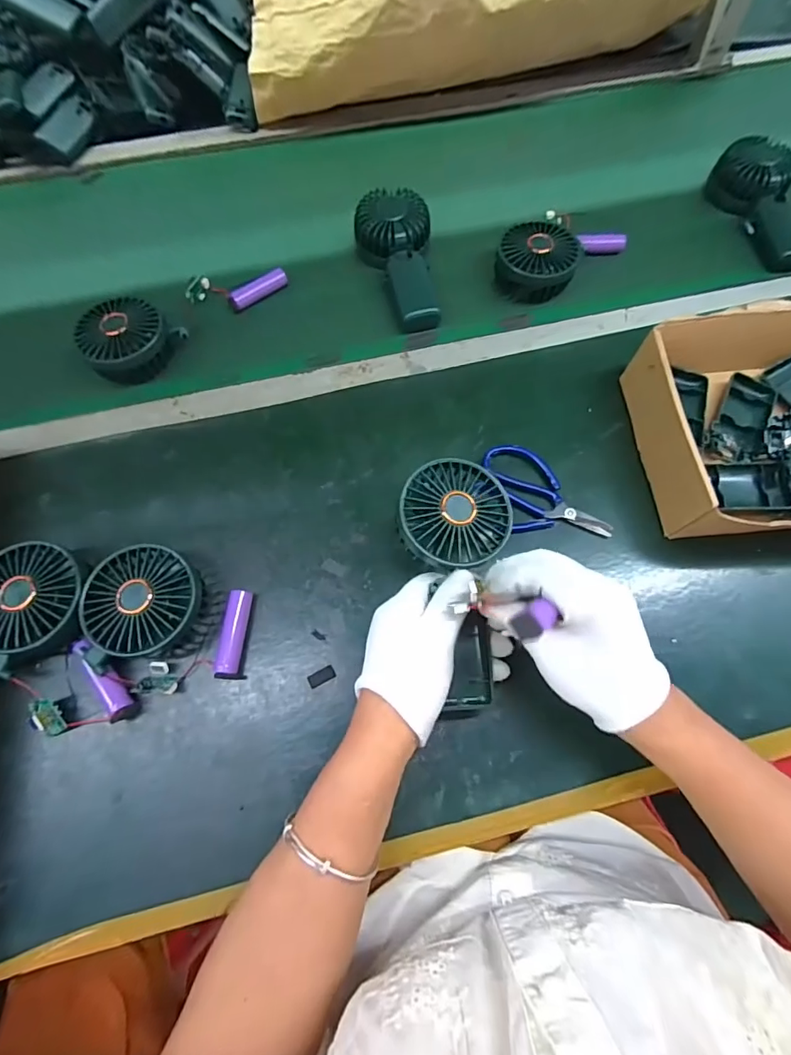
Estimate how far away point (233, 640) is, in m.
0.383
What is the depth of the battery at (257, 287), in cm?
53.8
